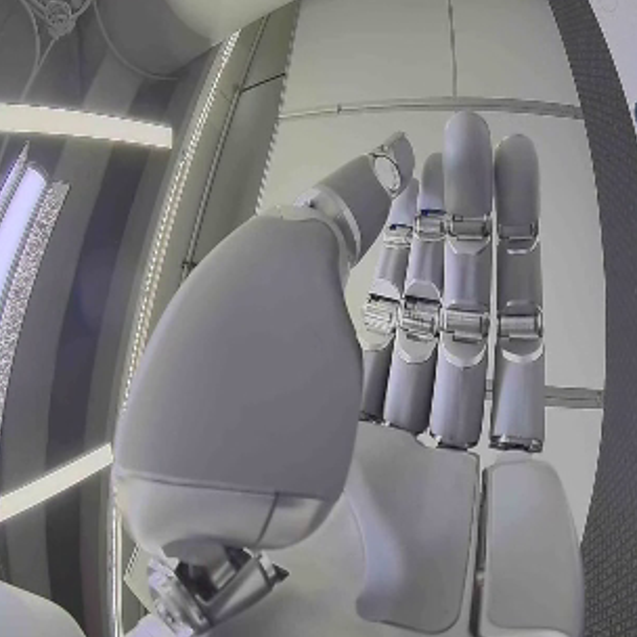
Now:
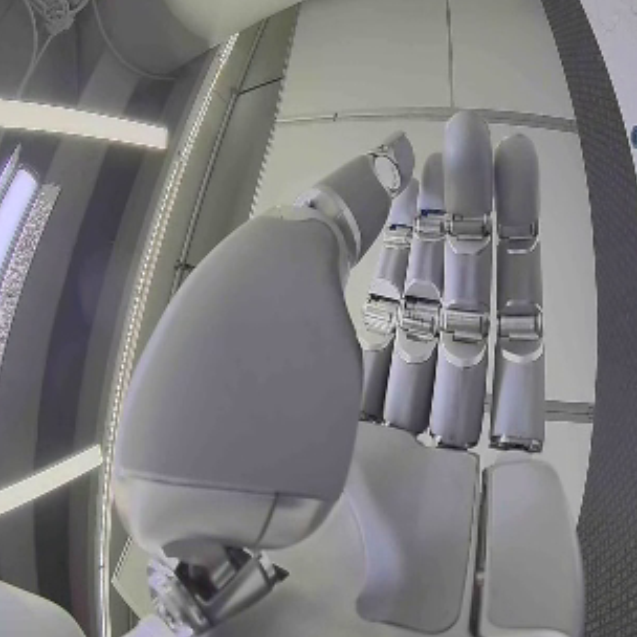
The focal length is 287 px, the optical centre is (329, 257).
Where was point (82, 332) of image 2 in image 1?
[91, 332]
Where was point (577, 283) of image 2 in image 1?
[583, 269]
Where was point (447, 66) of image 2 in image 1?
[449, 55]
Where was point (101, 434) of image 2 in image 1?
[111, 434]
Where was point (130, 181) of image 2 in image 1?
[136, 180]
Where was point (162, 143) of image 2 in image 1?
[167, 142]
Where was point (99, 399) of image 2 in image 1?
[109, 398]
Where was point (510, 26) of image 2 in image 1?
[511, 13]
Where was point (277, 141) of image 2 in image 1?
[281, 136]
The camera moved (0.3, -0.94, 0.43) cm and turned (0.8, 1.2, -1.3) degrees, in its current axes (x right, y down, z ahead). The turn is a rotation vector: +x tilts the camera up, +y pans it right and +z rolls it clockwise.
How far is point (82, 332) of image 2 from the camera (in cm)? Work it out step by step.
Match in image 1: (91, 332)
Lens distortion: too large to triangulate
Depth by eye ~ 130.7 cm
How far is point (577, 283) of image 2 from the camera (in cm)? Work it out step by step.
Match in image 1: (583, 269)
Lens distortion: too large to triangulate
Depth by eye ~ 76.4 cm
